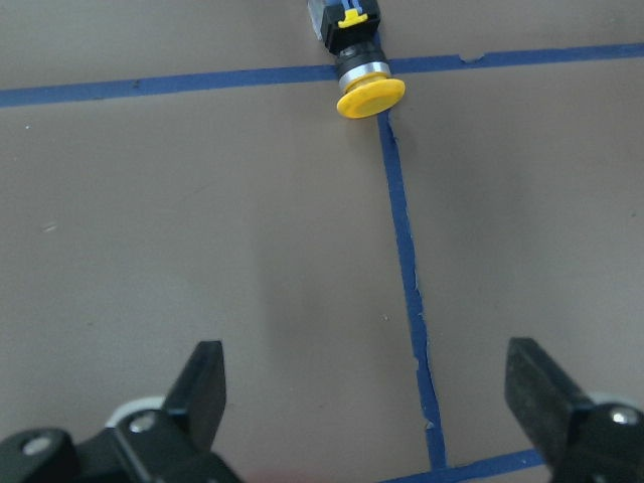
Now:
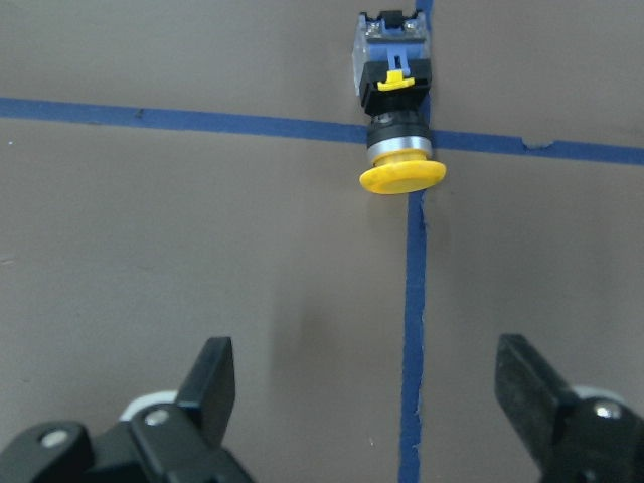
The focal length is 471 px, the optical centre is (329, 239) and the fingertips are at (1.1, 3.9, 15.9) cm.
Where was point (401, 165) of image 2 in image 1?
[370, 86]
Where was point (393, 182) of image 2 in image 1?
[366, 102]
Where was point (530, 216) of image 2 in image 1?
[478, 119]
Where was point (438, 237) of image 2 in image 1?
[407, 147]
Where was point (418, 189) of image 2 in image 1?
[384, 109]
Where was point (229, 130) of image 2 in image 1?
[217, 86]
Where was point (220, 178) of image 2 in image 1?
[217, 129]
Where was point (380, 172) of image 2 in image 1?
[354, 95]
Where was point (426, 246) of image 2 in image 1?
[399, 155]
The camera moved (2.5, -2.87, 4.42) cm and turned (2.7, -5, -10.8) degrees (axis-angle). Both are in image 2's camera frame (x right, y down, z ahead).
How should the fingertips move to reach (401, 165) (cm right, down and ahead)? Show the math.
Same point in image 1: (370, 86)
Lens distortion: small
With the camera's turn undone = (370, 86) rotated by (-2.7, 5, 10.8) degrees = (437, 122)
Disparity in y = 122 - 165 = -43 px
Pixels from centre = 122 - 239 = -117 px
Depth = (focal length · move down - pixels from centre · move ahead) / disparity = (471 · (-2.87) - (-117) · 4.42) / (-43) = (-1351.77 - (-517.14)) / (-43) = -834.63 / (-43) = 19.4 cm
Right of the camera = (x - centre x) · depth / focal length = (401 - 329) · 19.4 / 471 = 3.0 cm
Down from the camera = (y - centre y) · depth / focal length = (165 - 239) · 19.4 / 471 = -3.0 cm
Offset = (right, down, depth) - fingertips = (3.0, -3.0, 19.4) - (1.1, 3.9, 15.9) = (1.9, -6.9, 3.5) cm
Is that point where the fingertips would close? no
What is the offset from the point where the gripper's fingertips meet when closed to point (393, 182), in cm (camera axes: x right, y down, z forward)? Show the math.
Same point in image 1: (366, 102)
Lens distortion: small
With the camera's turn undone = (366, 102) rotated by (-2.7, 5, 10.8) degrees = (430, 137)
Disparity in y = 137 - 182 = -45 px
Pixels from centre = 137 - 239 = -102 px
Depth = (focal length · move down - pixels from centre · move ahead) / disparity = (471 · (-2.87) - (-102) · 4.42) / (-45) = (-1351.77 - (-450.84)) / (-45) = -900.93 / (-45) = 20.0 cm
Right of the camera = (x - centre x) · depth / focal length = (393 - 329) · 20.0 / 471 = 2.7 cm
Down from the camera = (y - centre y) · depth / focal length = (182 - 239) · 20.0 / 471 = -2.4 cm
Offset = (right, down, depth) - fingertips = (2.7, -2.4, 20.0) - (1.1, 3.9, 15.9) = (1.6, -6.3, 4.1) cm
Is that point where the fingertips would close? no
